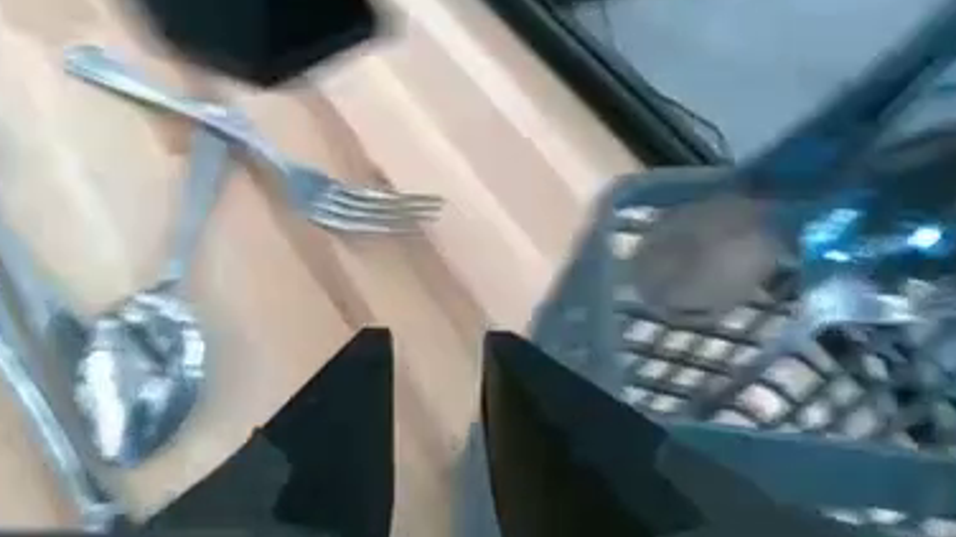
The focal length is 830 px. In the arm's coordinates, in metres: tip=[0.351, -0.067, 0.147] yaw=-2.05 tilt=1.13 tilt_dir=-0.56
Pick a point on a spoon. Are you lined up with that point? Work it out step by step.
Spoon: at (138, 370)
Where the gripper would land if lowered vertically: below the picture
Offset right in the picture ≈ -0.061 m
Offset up in the picture ≈ 0.097 m
Picture right, in the arm's axes = (cos(yaw), sin(yaw)) = (cos(-2.05), sin(-2.05)) = (-0.461, -0.887)
Picture up, in the arm's axes = (-sin(yaw), cos(yaw)) = (0.887, -0.461)
Move = offset right × picture right + offset up × picture up = -0.061 × (-0.461, -0.887) + 0.097 × (0.887, -0.461) = (0.114, 0.009) m
New position = tip + move = (0.351, -0.067) + (0.114, 0.009) = (0.465, -0.058) m
Length of the move = √(0.114² + 0.009²) = 0.114 m
Lined up (within 0.02 m)? 0.114 ≥ 0.02, so no
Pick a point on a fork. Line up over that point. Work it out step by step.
Fork: at (280, 166)
Where the gripper would land if lowered vertically: below the picture
Offset right in the picture ≈ -0.021 m
Offset up in the picture ≈ 0.211 m
Picture right, in the arm's axes = (cos(yaw), sin(yaw)) = (cos(-2.05), sin(-2.05)) = (-0.461, -0.887)
Picture up, in the arm's axes = (-sin(yaw), cos(yaw)) = (0.887, -0.461)
Move = offset right × picture right + offset up × picture up = -0.021 × (-0.461, -0.887) + 0.211 × (0.887, -0.461) = (0.197, -0.079) m
New position = tip + move = (0.351, -0.067) + (0.197, -0.079) = (0.548, -0.146) m
Length of the move = √(0.197² + (-0.079)²) = 0.212 m
Lined up before the move (within 0.02 m)? 0.212 ≥ 0.02, so no
